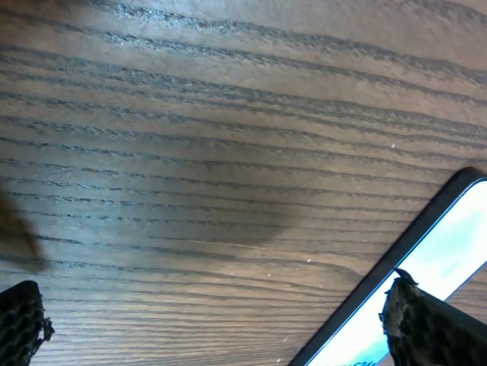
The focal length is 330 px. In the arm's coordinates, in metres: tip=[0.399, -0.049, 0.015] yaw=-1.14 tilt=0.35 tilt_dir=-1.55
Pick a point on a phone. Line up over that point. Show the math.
Phone: pixel (472, 219)
Where the gripper would land: (179, 242)
Offset right in the image ≈ 0.140 m
Offset up in the image ≈ -0.018 m (as if seen from straight overhead; perspective puts the point's pixel above the landing spot)
Image right, in the arm's axes = (cos(yaw), sin(yaw)) = (cos(-1.14), sin(-1.14)) = (0.418, -0.909)
Image up, in the arm's axes = (-sin(yaw), cos(yaw)) = (0.909, 0.418)
Move = offset right * image right + offset up * image up = 0.140 * (0.418, -0.909) + (-0.018) * (0.909, 0.418) = (0.042, -0.135) m
Target = tip + move = (0.399, -0.049) + (0.042, -0.135) = (0.441, -0.184) m
Length of the move = sqrt(0.042^2 + (-0.135)^2) = 0.141 m
Lined up before moving (within 0.02 m)? 0.141 >= 0.02, so no
